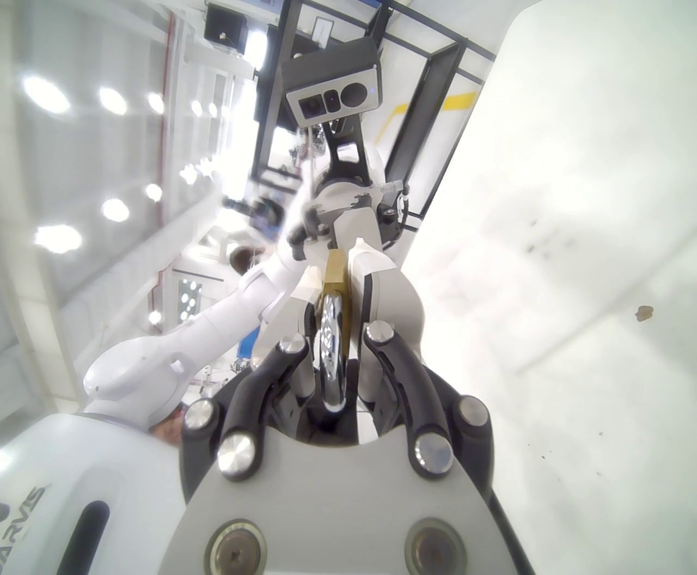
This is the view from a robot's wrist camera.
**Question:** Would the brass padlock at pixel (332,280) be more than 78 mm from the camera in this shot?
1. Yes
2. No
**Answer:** 1

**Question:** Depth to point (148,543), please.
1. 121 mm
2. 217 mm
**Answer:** 2

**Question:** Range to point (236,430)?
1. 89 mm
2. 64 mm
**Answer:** 2

